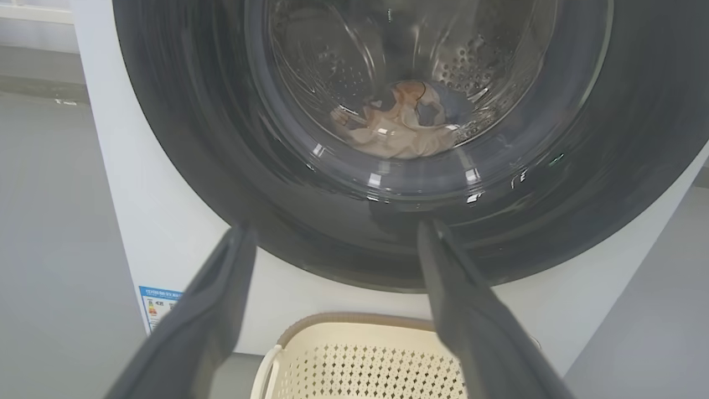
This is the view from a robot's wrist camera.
Q1. How far away does the point at <487, 216> sit from the point where this was shot in centimetres? Just the number.
A1. 39.9

Q2. How far back from the lens is the point at <228, 49> in centimetres? Just the number.
A2. 35.4

Q3. From where this photo was taken, how far away is the point at <82, 391> in centimetres? Just the number.
A3. 53.2

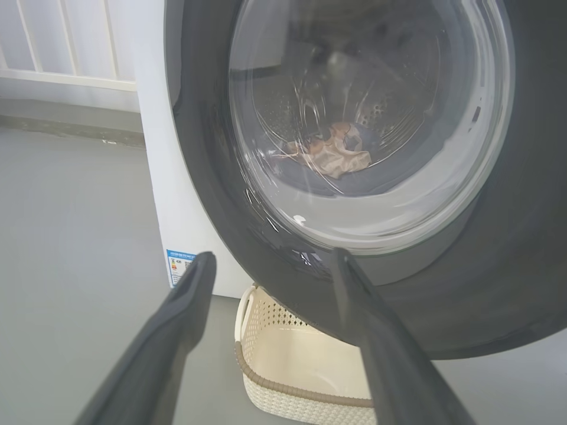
Q4. How far away does the basket near <305, 366> sit from the point where this was shot in centimetres? Just the number.
A4. 55.0

Q5. How far back from the lens is the point at <485, 375> in centimetres? Just the number.
A5. 57.1

Q6. From where this photo was taken, how far away is the point at <89, 256> in centimetres? Just the number.
A6. 72.5

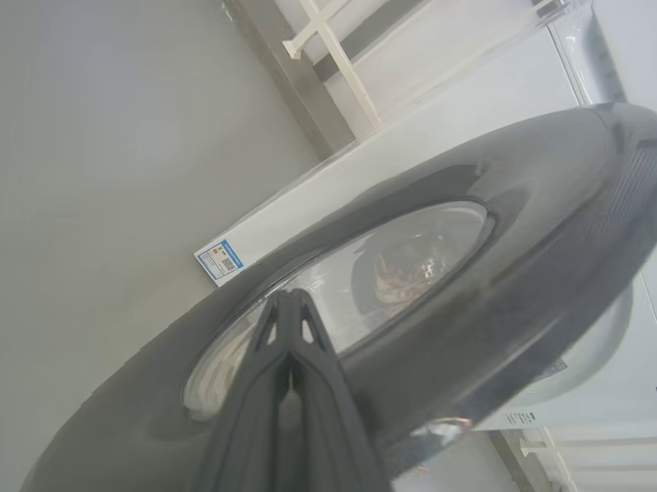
Q7. How far away does the point at <113, 350> sit from the point where this was shot in centimetres? Just the number.
A7. 55.8

Q8. How far back from the lens is the point at <521, 81> in centimetres? Just the number.
A8. 36.8

Q9. From where this photo was taken, how far away is the point at <76, 355> in centimetres? Just the number.
A9. 51.1

